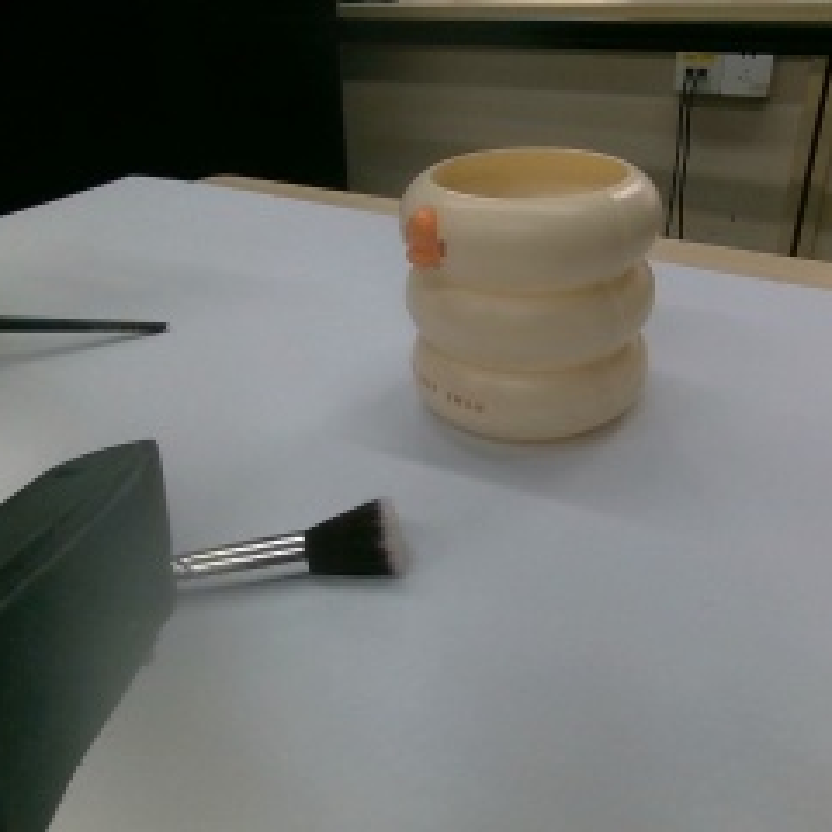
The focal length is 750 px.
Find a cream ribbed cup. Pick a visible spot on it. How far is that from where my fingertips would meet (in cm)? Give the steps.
Where the fingertips would meet: at (526, 470), depth ~ 11.2 cm
Cream ribbed cup: at (532, 292), depth ~ 26.7 cm
Ahead = object depth - fingertip depth = 26.7 - 11.2 = 15.5 cm
Right of the fingertips ~ 1.5 cm
Down from the fingertips ~ -5.2 cm
Distance = sqrt(ahead**2 + right**2 + down**2) = sqrt(15.5**2 + 1.5**2 + (-5.2)**2) = 16.4 cm
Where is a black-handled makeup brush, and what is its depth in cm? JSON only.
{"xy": [327, 542], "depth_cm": 24.1}
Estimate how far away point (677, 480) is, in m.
0.281
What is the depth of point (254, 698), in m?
0.206
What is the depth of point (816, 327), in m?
0.384
